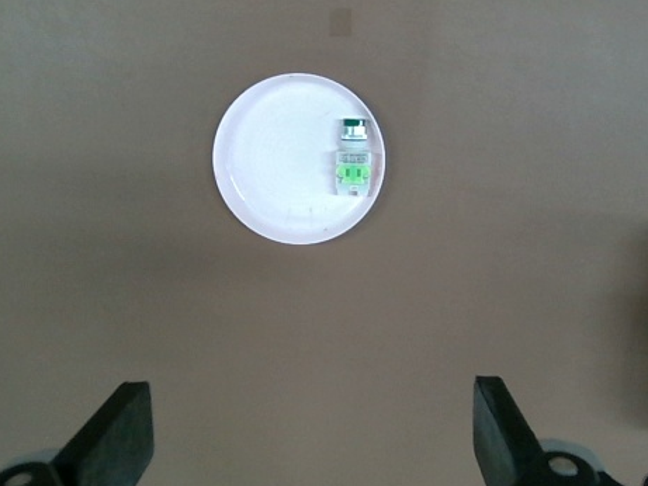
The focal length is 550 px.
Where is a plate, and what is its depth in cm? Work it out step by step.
Pixel: (277, 170)
Edge pixels: (212, 159), (385, 159)
Apparent size = 385 − 212 = 173 px
Real size ≈ 18.7 cm
Depth = focal length × real size / apparent size = 550 × 18.7 / 173 = 59.5 cm
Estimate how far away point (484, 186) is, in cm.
60.4
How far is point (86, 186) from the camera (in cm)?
60.4
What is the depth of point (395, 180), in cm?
60.3
